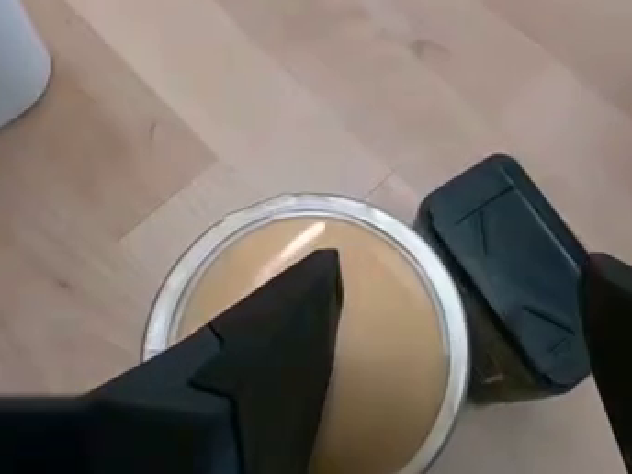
Which has fewer pixel columns between it and the image's left edge: the tan-lidded jar at (x=390, y=340) or the dark block at (x=509, y=270)?
Answer: the tan-lidded jar
From the camera's viewpoint, would 'go right of the tan-lidded jar at (x=390, y=340)' be a good hint for finding the dark block at (x=509, y=270)?
Answer: yes
